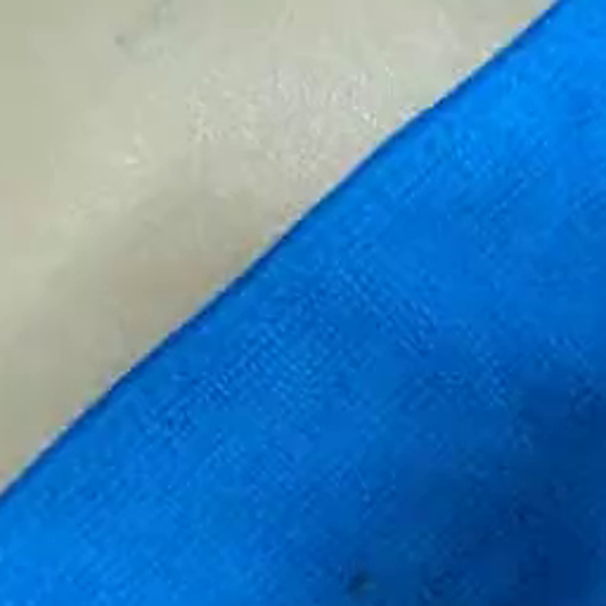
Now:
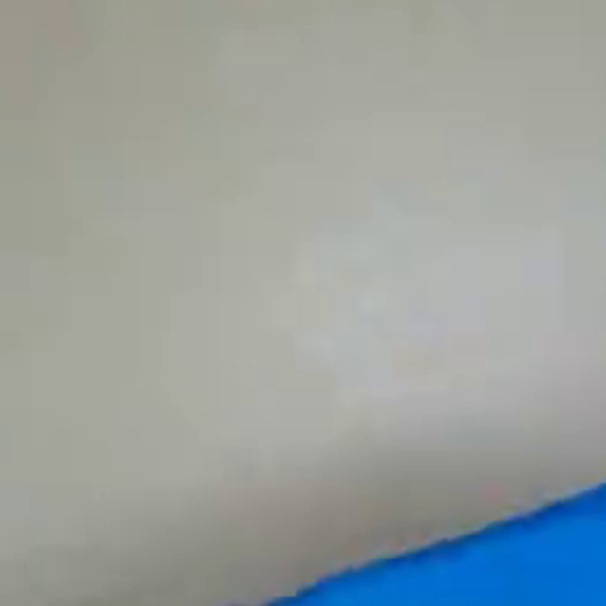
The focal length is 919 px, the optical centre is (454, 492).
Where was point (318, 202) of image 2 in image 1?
out of view
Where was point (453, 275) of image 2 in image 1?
out of view
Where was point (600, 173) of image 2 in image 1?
out of view
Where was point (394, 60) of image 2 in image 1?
out of view
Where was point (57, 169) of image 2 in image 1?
out of view
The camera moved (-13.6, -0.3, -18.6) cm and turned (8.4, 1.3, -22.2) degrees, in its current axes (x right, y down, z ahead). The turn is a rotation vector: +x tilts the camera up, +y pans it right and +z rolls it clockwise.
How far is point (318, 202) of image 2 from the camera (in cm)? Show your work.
Match in image 1: out of view, so can't triangulate
Estimated depth ≈ 32.1 cm
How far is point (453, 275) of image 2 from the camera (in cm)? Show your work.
Match in image 1: out of view, so can't triangulate
Estimated depth ≈ 32.5 cm
